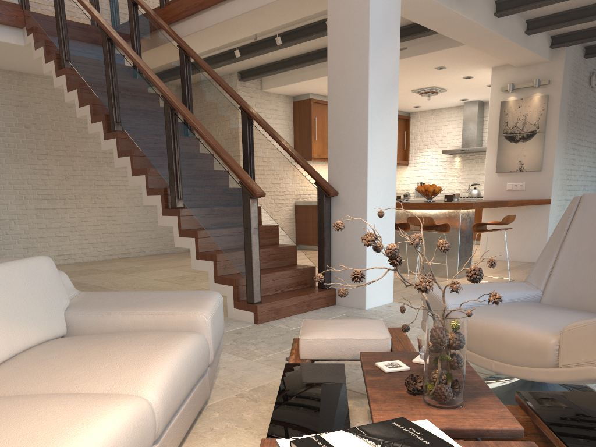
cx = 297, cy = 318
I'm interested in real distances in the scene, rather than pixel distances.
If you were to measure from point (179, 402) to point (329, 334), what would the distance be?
0.71 metres

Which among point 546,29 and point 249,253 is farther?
point 546,29

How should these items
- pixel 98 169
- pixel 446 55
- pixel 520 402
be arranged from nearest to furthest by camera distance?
pixel 520 402
pixel 446 55
pixel 98 169

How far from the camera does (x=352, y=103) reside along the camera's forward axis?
4.30 m

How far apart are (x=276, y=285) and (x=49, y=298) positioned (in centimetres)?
244

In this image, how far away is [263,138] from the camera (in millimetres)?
5008

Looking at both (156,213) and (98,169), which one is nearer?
(98,169)

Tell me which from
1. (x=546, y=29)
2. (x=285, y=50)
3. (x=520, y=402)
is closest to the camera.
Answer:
(x=520, y=402)

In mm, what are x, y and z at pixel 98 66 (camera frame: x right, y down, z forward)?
(-2042, -2582, 5197)

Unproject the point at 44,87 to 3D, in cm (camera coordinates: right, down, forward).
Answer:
(-385, -351, 771)

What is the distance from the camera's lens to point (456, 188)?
1100 centimetres

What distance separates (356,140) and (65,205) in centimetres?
575

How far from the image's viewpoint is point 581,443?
4.47 ft

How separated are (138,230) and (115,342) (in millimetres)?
7629

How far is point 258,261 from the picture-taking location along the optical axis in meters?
4.10

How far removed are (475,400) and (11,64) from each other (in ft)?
26.3

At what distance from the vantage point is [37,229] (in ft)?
26.1

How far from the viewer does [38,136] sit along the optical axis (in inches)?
305

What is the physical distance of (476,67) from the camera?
746 centimetres

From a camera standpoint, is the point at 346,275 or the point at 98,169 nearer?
the point at 346,275

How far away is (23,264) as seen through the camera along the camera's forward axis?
2.24 metres

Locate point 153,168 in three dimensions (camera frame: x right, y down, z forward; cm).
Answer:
(-139, -144, 488)

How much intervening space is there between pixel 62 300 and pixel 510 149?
6.99 meters
